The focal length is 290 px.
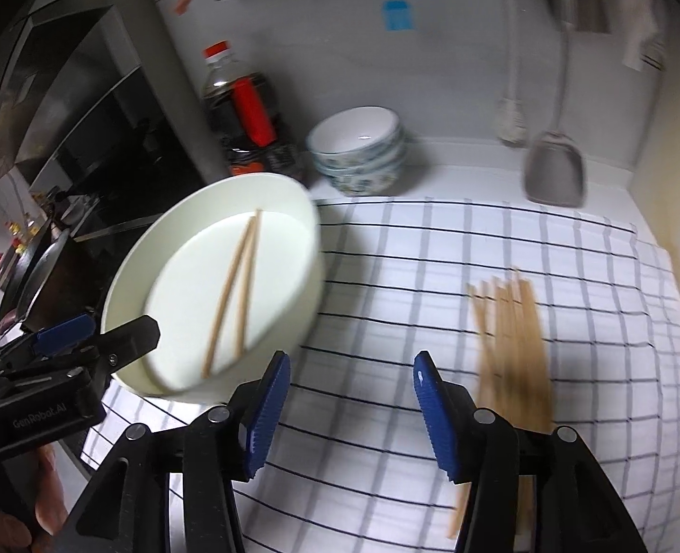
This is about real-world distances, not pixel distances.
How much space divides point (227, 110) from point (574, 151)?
438mm

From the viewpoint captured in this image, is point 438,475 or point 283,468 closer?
point 438,475

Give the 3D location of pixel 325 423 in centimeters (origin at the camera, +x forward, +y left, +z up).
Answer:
(22.6, 1.4, -12.5)

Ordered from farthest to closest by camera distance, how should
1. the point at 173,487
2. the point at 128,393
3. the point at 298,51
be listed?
the point at 298,51 → the point at 128,393 → the point at 173,487

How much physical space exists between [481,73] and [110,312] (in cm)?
55.7

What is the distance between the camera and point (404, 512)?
166 millimetres

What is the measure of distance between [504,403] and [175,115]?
0.551 metres

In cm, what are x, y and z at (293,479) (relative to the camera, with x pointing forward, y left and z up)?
(19.9, 4.1, -16.9)

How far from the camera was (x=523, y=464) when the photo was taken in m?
0.058

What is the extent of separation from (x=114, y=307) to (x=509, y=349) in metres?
0.444

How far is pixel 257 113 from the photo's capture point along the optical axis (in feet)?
1.012

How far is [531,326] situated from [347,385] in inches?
7.10

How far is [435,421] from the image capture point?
82mm

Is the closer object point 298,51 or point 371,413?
point 371,413

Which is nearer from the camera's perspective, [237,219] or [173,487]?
[173,487]

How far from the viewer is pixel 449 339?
0.807 feet

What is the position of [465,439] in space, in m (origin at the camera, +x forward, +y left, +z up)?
(0.066, -0.035, -0.045)

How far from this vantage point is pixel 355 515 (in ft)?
0.564

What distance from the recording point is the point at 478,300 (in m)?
0.259

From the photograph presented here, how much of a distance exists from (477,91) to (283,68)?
0.887 ft

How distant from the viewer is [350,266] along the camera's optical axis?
0.322 m

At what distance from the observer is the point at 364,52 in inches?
11.81

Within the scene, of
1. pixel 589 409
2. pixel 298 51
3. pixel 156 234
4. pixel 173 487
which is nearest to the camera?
pixel 589 409
